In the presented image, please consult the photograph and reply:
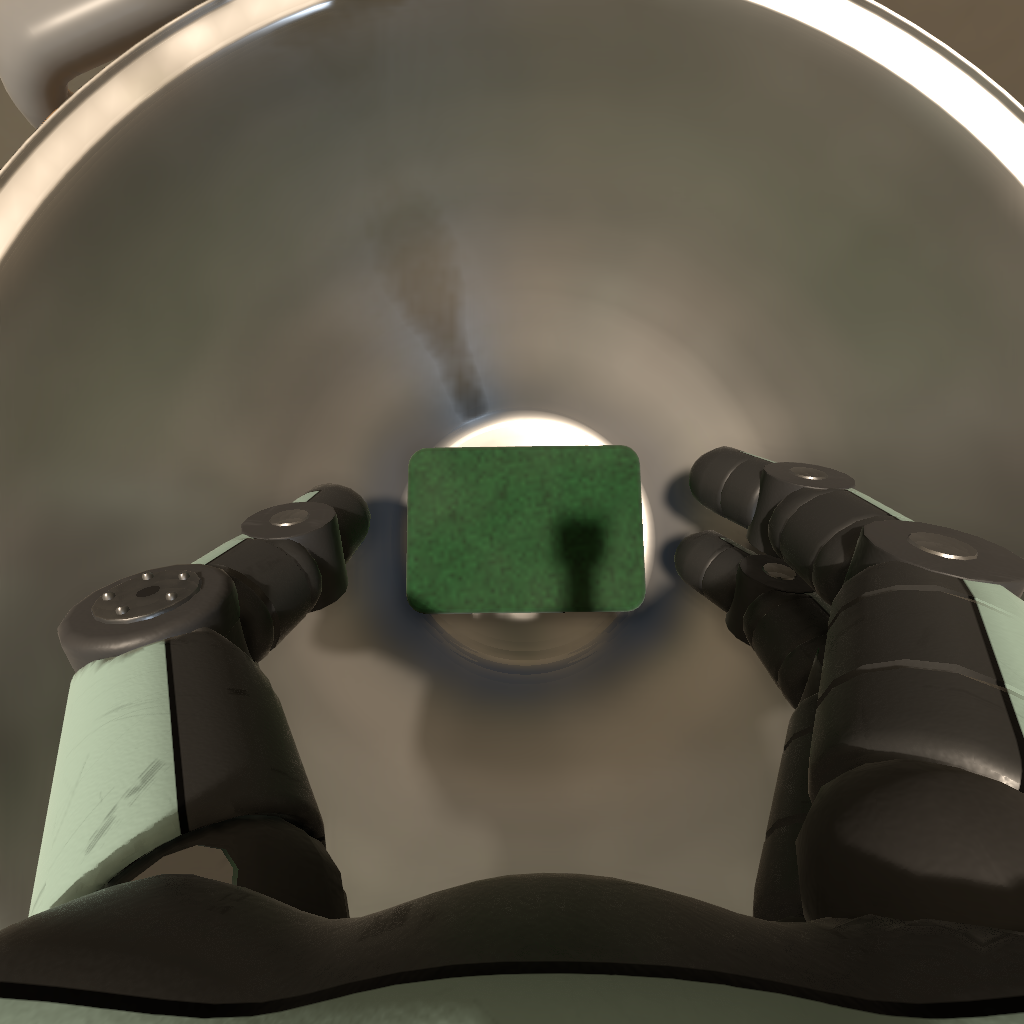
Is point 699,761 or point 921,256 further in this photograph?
point 699,761

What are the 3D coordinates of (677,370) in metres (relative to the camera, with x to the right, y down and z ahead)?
(0.067, -0.057, 0.181)

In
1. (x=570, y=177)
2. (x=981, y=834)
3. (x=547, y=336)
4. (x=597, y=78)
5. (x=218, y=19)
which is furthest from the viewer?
(x=547, y=336)

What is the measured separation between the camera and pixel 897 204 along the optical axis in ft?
0.367

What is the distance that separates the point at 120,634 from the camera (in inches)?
2.98

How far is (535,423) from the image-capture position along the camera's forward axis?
0.694ft

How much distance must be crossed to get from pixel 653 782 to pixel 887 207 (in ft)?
0.596

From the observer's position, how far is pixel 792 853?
65mm

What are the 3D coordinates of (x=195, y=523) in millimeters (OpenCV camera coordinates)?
(-104, 4, 147)

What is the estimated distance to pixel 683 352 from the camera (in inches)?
6.95

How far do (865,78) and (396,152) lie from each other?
0.392 ft

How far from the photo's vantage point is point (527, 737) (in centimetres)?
17.5

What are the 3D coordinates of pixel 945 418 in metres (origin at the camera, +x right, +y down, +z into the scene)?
(0.118, -0.026, 0.122)

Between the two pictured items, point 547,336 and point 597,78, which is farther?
point 547,336

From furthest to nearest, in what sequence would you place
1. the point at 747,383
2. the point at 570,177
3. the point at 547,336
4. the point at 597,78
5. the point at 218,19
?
1. the point at 547,336
2. the point at 747,383
3. the point at 570,177
4. the point at 597,78
5. the point at 218,19

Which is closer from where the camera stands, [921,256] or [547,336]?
[921,256]

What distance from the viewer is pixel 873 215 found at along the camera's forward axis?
11.7 centimetres

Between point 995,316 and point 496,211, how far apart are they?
0.469 ft

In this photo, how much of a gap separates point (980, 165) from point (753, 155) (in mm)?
50

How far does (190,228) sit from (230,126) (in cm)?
2.7

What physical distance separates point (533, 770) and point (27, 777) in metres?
0.137

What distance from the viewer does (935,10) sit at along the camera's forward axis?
20.9 centimetres

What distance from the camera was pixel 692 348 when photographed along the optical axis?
0.174 meters
